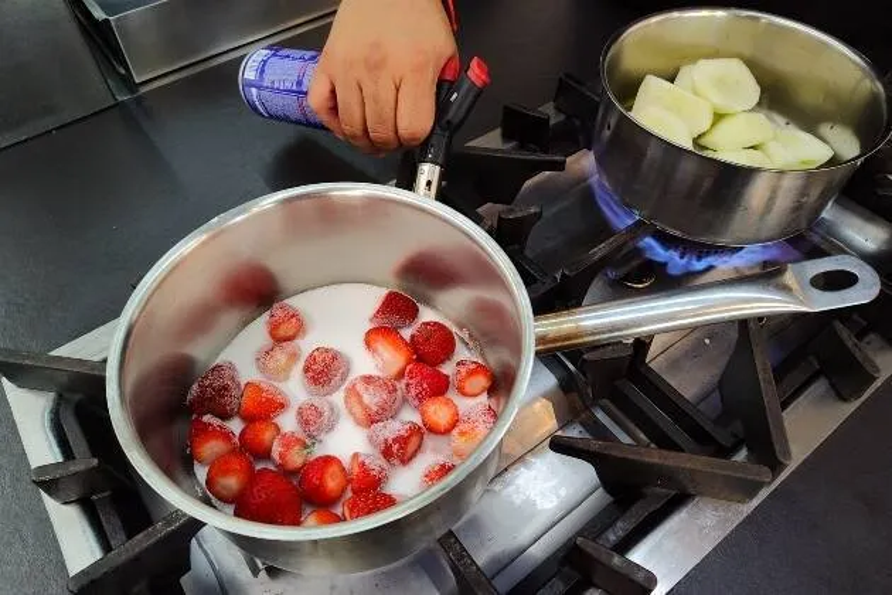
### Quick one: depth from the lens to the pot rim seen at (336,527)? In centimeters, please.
It's about 43.5 cm away.

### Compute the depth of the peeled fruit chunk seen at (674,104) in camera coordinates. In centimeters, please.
Somewhere near 66.4 cm.

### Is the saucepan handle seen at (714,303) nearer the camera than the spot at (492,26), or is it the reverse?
The nearer one is the saucepan handle seen at (714,303).

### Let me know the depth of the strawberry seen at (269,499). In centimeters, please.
I'd estimate 51.5 cm.

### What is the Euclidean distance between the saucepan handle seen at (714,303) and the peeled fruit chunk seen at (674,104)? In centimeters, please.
roughly 18.5 cm

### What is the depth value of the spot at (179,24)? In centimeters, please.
Somewhere near 78.2 cm.

